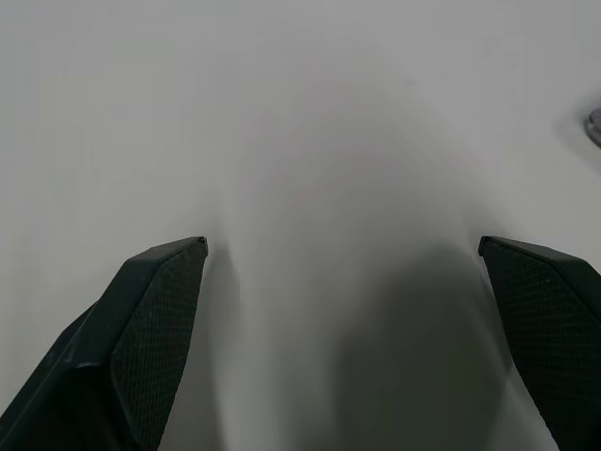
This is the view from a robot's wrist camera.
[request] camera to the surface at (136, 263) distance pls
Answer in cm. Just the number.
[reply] 7.3
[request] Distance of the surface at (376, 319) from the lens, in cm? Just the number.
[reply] 9.9
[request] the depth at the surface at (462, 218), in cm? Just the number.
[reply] 11.0
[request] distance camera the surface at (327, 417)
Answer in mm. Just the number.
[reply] 89
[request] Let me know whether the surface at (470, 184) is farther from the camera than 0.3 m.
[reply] nope
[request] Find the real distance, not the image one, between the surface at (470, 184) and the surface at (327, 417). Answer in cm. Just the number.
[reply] 7.3
